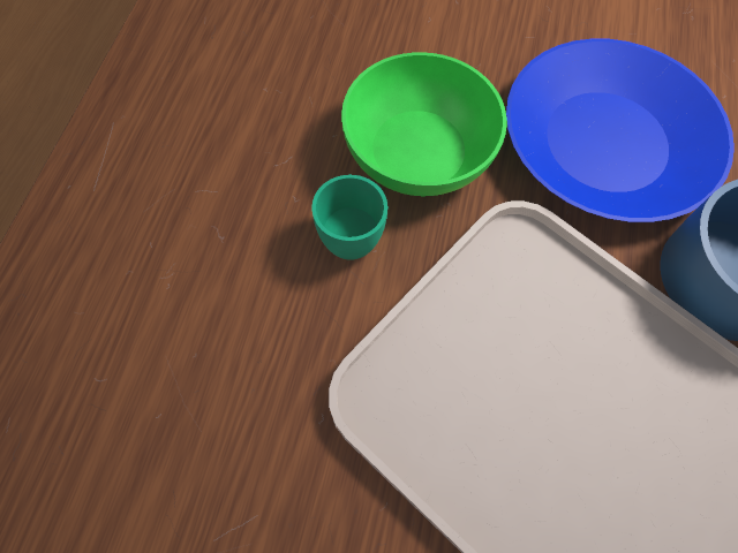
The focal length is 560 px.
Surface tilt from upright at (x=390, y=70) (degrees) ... 10 degrees
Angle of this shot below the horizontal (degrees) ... 67 degrees
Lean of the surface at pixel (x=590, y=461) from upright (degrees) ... 90 degrees
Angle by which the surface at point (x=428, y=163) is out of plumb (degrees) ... 90 degrees
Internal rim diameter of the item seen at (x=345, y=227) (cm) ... 4.2 cm
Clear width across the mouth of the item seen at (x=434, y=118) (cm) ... 10.5 cm
